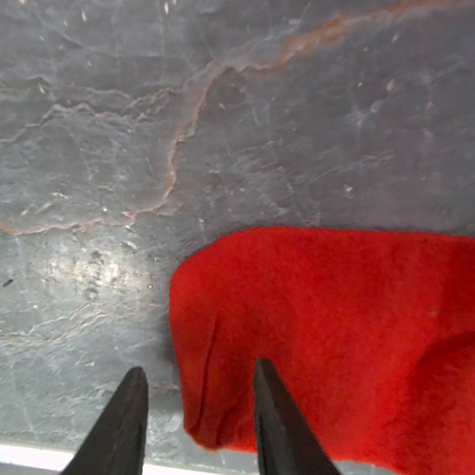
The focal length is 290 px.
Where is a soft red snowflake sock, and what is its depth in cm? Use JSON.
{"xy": [443, 348], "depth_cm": 9.9}
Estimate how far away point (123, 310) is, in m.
0.110
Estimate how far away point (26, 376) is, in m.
0.118
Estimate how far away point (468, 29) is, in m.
0.085
